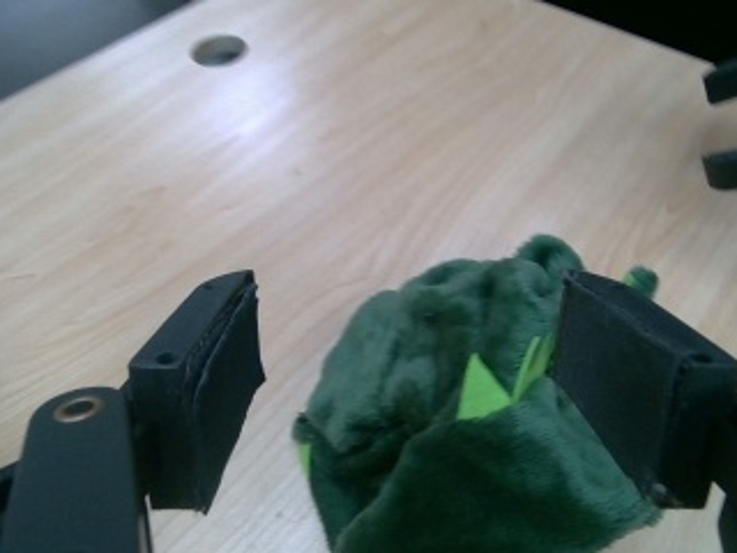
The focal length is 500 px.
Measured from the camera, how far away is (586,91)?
0.399m

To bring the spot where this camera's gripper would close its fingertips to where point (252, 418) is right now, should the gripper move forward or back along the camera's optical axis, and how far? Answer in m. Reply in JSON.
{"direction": "forward", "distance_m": 0.141}

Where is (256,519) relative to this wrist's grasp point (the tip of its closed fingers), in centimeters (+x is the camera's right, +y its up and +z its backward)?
(-5.9, -10.4, -11.4)

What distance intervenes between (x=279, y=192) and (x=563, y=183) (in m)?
0.194

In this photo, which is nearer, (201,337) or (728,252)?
(201,337)

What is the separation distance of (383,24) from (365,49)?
0.139 feet

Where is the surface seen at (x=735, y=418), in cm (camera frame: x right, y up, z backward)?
(5.0, -1.9, -6.9)

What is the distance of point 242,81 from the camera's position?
41.3cm

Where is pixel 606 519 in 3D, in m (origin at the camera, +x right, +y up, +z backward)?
(0.067, -0.069, -0.142)

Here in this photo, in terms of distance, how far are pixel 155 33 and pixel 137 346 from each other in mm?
328

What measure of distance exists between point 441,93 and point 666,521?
31.9 cm

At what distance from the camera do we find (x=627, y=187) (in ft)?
1.119

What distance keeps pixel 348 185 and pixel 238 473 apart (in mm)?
196

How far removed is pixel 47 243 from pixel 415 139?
0.860ft

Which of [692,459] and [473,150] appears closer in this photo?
[692,459]

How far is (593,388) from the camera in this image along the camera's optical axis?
90 millimetres

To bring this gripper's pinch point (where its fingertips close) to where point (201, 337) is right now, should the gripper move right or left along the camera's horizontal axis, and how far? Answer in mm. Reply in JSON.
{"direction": "left", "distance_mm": 33}

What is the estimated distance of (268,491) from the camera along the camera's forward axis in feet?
0.769

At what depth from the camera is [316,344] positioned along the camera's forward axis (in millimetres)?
277

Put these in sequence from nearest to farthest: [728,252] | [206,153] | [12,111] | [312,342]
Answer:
[312,342] → [728,252] → [206,153] → [12,111]

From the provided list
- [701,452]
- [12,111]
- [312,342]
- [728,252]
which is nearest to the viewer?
[701,452]

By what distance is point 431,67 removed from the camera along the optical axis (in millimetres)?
419

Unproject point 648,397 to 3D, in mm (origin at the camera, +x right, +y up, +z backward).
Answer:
(41, -18, -75)

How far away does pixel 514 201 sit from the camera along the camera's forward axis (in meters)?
0.335

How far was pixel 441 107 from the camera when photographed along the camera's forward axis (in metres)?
0.391

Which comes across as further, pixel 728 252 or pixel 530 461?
pixel 728 252

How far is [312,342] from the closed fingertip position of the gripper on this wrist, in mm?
171
